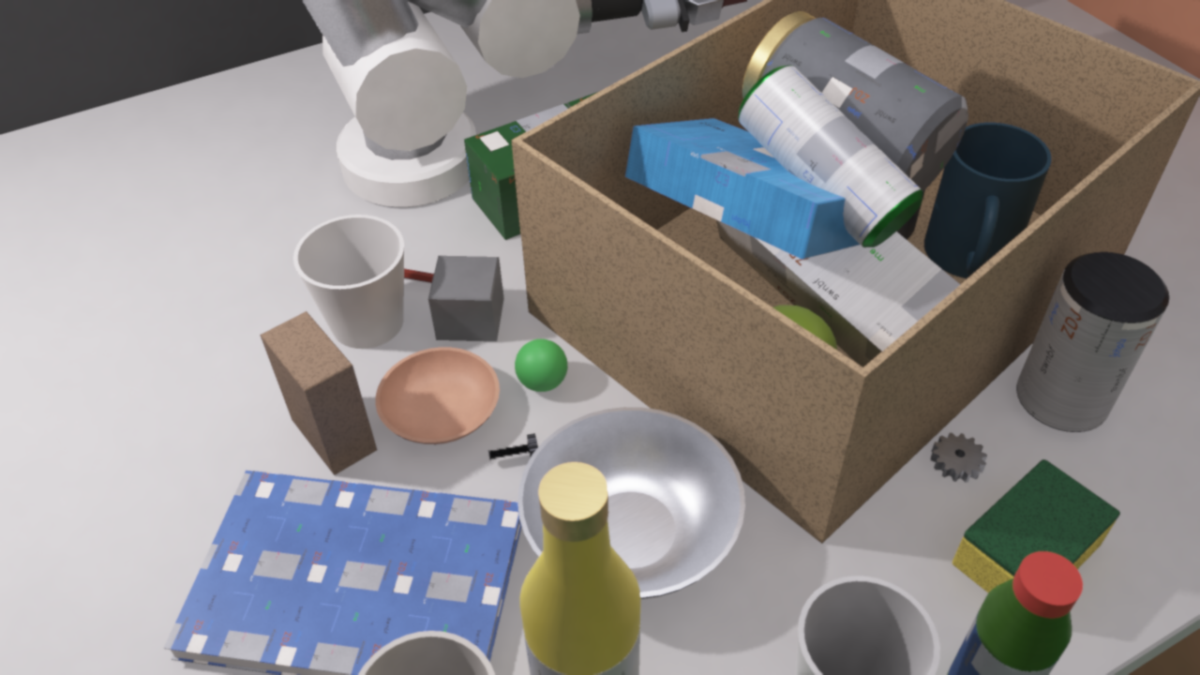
**Question:** What length does the can at pixel (x=829, y=154) have? Tell me briefly.
**Answer:** It comes to about 13.8 centimetres.

**Question:** Wider than 6.4 centimetres? I mean the can at pixel (x=829, y=154).
**Answer:** no

**Question:** how wide would u say the ball is
Tell me briefly.
**Answer:** About 3.8 centimetres, judging by the image.

**Question:** Camera distance of the bottle at pixel (x=579, y=584)? Tell me briefly.
**Answer:** Looks like 47.8 centimetres.

